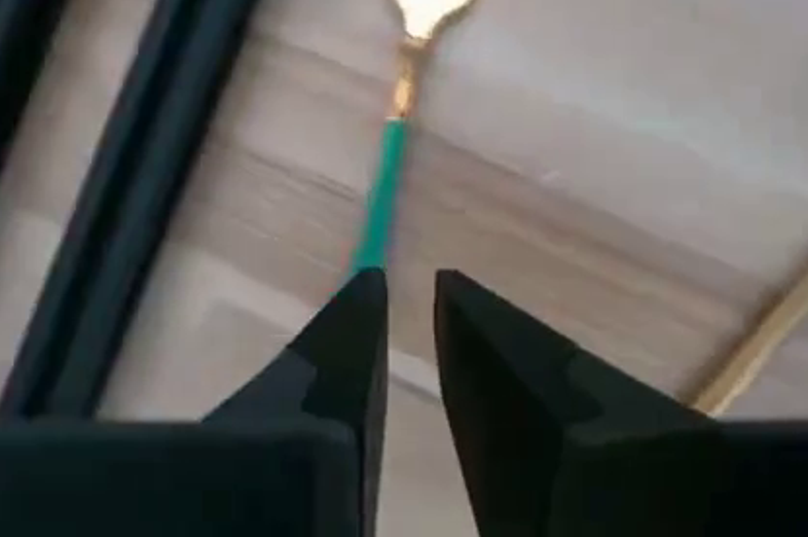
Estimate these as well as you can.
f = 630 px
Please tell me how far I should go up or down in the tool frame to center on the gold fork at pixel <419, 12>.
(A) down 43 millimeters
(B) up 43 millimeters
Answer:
B
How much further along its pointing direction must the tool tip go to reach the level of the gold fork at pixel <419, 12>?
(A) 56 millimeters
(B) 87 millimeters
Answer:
B
